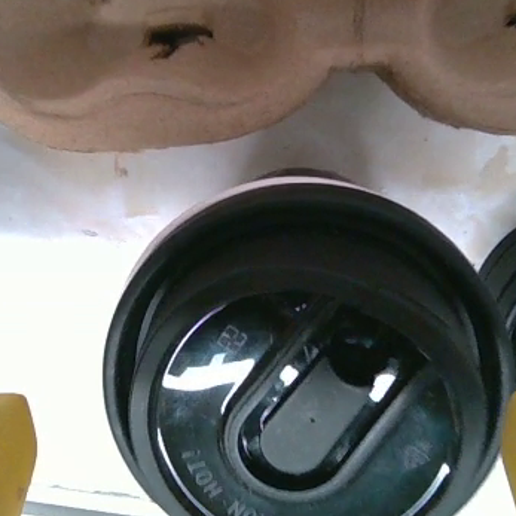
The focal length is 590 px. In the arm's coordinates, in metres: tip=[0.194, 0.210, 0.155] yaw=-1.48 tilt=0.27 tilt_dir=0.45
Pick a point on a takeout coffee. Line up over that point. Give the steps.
Takeout coffee: at (310, 388)
Where the gripper would land: (278, 363)
Offset right in the image ≈ 0.006 m
Offset up in the image ≈ -0.006 m
Image right, in the arm's axes = (cos(yaw), sin(yaw)) = (cos(-1.48), sin(-1.48)) = (0.091, -0.996)
Image up, in the arm's axes = (-sin(yaw), cos(yaw)) = (0.996, 0.091)
Move = offset right × image right + offset up × image up = 0.006 × (0.091, -0.996) + (-0.006) × (0.996, 0.091) = (-0.005, -0.007) m
New position = tip + move = (0.194, 0.210) + (-0.005, -0.007) = (0.189, 0.203) m
Distance to move = √((-0.005)² + (-0.007)²) = 0.009 m
Lined up to begin with (within 0.02 m)? 0.009 < 0.02, so yes
